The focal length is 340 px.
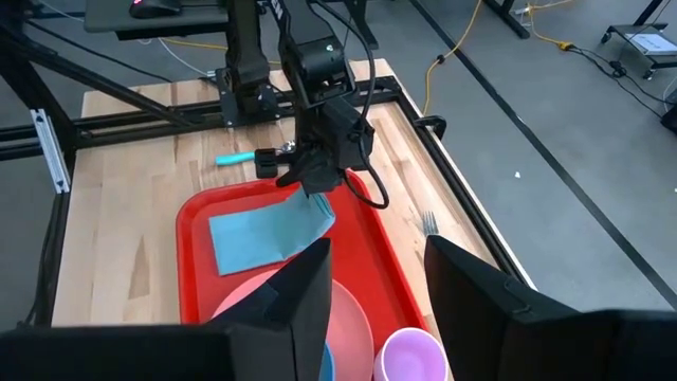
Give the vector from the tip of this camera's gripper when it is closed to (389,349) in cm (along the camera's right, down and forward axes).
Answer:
(5.1, 20.1, 36.5)

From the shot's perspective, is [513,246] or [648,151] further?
[648,151]

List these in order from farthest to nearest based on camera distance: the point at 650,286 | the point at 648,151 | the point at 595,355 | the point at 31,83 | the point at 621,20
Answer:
1. the point at 621,20
2. the point at 648,151
3. the point at 650,286
4. the point at 31,83
5. the point at 595,355

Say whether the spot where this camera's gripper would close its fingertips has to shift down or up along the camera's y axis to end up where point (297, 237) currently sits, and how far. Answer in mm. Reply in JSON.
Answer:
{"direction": "down", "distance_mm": 64}

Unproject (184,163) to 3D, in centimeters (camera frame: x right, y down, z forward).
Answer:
(-33.0, -5.8, 70.0)

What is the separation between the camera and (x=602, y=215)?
1.892 metres

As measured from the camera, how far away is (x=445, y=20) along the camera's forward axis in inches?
121.48

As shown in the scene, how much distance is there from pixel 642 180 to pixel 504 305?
2713 millimetres

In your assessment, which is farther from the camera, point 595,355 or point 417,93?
point 417,93

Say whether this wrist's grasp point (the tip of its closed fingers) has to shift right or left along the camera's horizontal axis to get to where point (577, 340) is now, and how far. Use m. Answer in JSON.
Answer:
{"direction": "right", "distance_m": 0.019}

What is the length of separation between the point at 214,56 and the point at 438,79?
1.604 m

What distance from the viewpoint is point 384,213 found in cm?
67.4

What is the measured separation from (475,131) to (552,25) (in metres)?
1.924

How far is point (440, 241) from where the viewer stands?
9.8cm

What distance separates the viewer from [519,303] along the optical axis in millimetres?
63

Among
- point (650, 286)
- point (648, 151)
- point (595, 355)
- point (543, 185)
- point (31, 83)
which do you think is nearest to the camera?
point (595, 355)

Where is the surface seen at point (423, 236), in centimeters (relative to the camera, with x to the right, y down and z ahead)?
(14.8, 8.5, 65.0)

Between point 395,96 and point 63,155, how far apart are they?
2.416 ft

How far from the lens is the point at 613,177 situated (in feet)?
6.828

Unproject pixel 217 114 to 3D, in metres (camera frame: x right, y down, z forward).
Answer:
(-0.288, -0.173, 0.769)

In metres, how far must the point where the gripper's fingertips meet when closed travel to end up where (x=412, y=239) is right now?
0.550

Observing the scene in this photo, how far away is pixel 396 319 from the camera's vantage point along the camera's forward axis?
1.802ft

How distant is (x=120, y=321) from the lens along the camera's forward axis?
507 mm

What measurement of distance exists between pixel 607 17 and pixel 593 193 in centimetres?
256.9

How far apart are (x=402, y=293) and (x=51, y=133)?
2.287 feet

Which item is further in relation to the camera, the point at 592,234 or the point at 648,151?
the point at 648,151

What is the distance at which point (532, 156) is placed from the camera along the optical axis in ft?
6.992
